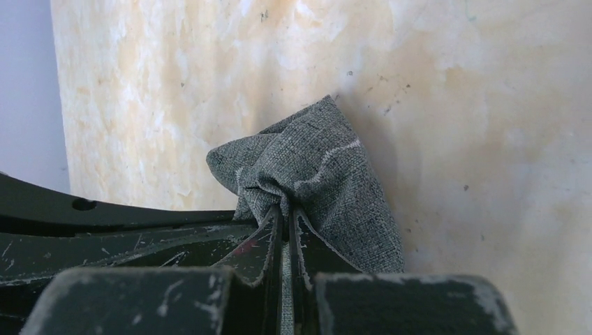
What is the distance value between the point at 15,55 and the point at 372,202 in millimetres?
686

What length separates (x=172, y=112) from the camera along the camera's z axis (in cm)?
25.0

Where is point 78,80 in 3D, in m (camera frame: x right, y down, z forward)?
(-0.323, -0.132, 0.443)

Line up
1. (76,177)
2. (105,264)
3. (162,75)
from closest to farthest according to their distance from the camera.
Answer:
1. (105,264)
2. (162,75)
3. (76,177)

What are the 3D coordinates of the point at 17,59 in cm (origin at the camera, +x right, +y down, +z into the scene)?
(-48.6, -19.1, 52.0)

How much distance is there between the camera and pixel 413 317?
0.100ft

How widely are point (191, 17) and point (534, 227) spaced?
9.06 inches

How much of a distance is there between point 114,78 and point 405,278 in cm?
39.1

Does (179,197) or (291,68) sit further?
(179,197)

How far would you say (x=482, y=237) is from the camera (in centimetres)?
10.5

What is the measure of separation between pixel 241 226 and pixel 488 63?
4.60 inches

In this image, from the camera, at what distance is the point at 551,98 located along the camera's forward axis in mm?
88

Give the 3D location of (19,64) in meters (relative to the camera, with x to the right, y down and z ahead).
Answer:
(-0.485, -0.184, 0.523)

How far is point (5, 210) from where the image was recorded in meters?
0.12

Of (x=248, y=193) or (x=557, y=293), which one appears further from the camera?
(x=248, y=193)

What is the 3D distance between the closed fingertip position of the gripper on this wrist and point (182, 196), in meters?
0.14

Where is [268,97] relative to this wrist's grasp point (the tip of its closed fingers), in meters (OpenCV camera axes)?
(-0.012, -0.061, 0.021)

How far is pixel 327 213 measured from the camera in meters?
0.13

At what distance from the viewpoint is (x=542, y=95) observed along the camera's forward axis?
0.293 ft

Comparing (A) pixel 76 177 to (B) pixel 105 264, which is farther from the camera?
(A) pixel 76 177

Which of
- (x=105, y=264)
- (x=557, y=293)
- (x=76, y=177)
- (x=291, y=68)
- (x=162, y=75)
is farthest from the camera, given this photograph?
(x=76, y=177)

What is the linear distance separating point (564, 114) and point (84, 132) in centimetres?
54.2

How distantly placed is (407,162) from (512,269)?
50 millimetres

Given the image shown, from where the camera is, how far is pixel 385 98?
123 mm

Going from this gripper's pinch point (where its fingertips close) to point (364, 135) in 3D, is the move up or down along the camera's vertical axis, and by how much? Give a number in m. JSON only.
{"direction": "up", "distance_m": 0.035}

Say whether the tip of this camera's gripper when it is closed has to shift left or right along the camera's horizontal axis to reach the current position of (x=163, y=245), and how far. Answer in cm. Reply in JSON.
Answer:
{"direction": "left", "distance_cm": 5.3}

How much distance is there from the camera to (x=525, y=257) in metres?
0.10
